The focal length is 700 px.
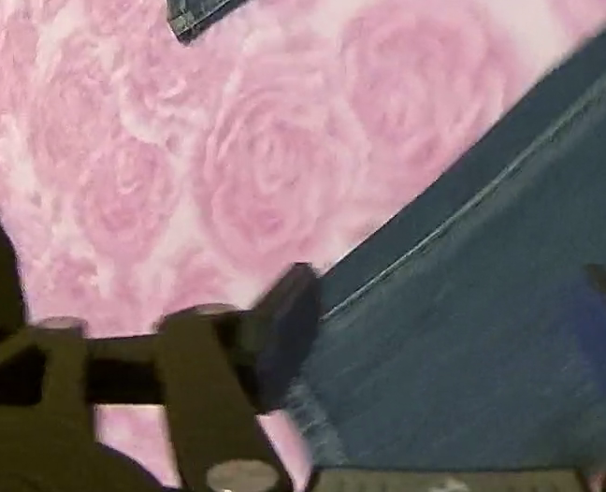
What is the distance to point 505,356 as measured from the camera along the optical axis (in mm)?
272

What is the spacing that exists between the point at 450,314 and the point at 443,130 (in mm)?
85

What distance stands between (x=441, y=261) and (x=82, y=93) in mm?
323

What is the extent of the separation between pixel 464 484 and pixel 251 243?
1.016 feet

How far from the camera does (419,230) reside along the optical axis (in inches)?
12.15

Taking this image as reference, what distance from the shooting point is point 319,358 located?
326 millimetres

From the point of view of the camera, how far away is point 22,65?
570 mm

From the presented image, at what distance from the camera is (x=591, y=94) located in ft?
0.88

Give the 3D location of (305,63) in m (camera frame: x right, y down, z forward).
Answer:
(0.000, -0.098, 0.374)

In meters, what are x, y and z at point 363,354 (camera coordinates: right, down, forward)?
(0.026, 0.048, 0.312)

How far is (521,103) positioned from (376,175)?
3.07 inches

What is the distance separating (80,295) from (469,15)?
30.1 centimetres

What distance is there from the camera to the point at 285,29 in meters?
0.39

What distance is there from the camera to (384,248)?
1.045 feet

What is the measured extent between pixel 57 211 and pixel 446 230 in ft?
1.00

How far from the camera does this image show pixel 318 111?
36.1cm

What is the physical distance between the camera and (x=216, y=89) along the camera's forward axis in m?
0.41

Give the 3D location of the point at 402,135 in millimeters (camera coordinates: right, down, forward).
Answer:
(47, -52, 328)
